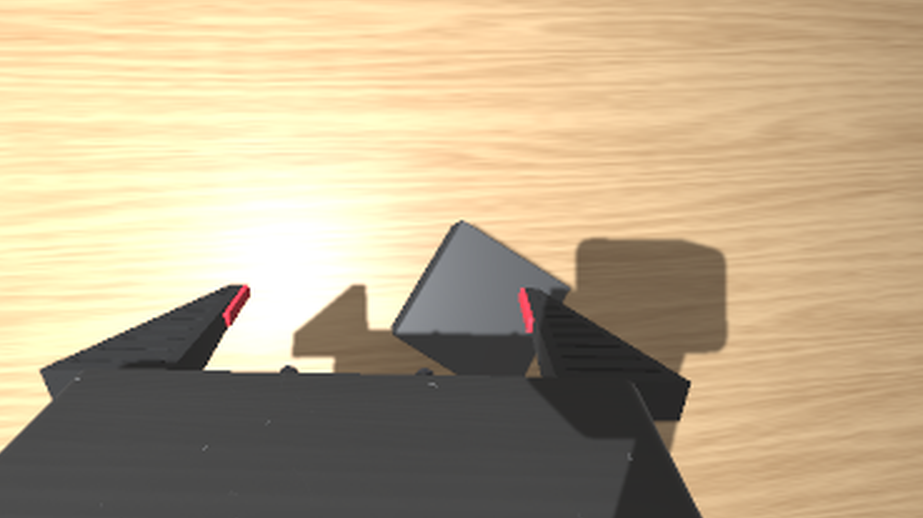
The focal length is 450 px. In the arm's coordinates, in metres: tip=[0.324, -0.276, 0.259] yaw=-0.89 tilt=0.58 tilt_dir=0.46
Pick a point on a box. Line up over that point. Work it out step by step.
Box: pixel (474, 306)
Going straight down, the gripper lands at: (378, 280)
Error right in the image ~ 0.061 m
Error up in the image ~ -0.013 m
Image right, in the arm's axes = (cos(yaw), sin(yaw)) = (cos(-0.89), sin(-0.89)) = (0.629, -0.777)
Image up, in the arm's axes = (-sin(yaw), cos(yaw)) = (0.777, 0.629)
Move = error right * image right + error up * image up = 0.061 * (0.629, -0.777) + (-0.013) * (0.777, 0.629) = (0.028, -0.056) m
Target = tip + move = (0.324, -0.276) + (0.028, -0.056) = (0.352, -0.332) m
Length of the move = sqrt(0.028**2 + (-0.056)**2) = 0.063 m
Already lined up (within 0.02 m)? 0.063 >= 0.02, so no
